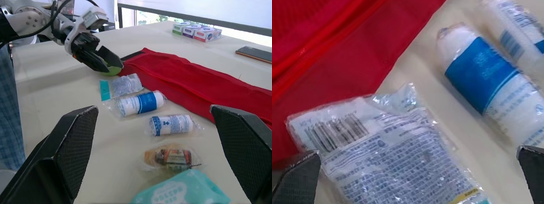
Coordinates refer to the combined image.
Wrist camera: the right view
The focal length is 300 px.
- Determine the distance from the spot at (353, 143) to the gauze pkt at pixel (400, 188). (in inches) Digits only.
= 1.2
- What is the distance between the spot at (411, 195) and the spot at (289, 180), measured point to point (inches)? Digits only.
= 2.7
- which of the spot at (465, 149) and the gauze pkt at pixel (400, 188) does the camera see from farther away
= spot at (465, 149)
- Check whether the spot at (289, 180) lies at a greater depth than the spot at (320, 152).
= No
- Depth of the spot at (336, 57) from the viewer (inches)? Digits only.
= 6.1
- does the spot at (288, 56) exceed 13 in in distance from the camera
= No
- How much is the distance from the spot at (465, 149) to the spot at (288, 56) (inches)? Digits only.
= 4.0
